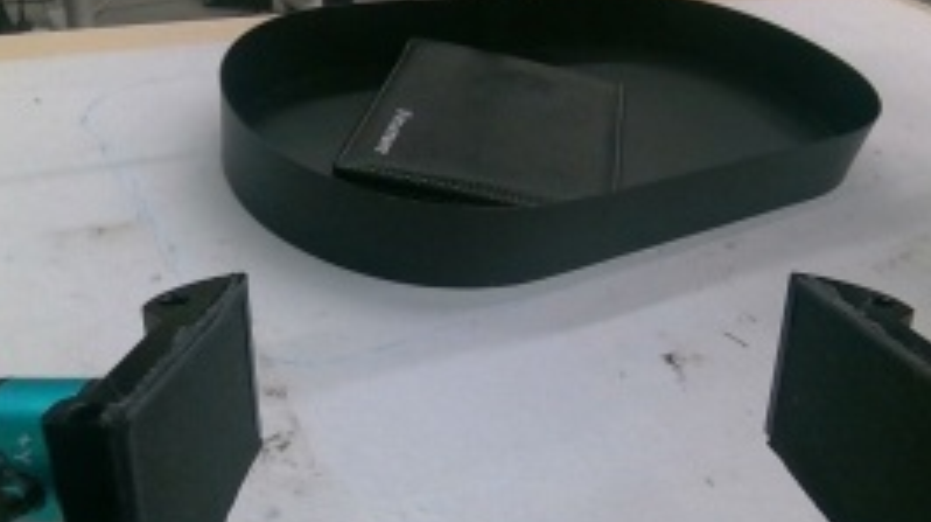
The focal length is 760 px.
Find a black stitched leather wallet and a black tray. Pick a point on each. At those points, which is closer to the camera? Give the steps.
Black stitched leather wallet: at (491, 127), depth ≈ 28.8 cm
Black tray: at (754, 113), depth ≈ 37.3 cm
Depths: 28.8 < 37.3
Closer: black stitched leather wallet
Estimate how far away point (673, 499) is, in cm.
18.7
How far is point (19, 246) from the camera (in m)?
0.222
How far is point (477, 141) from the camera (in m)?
0.279
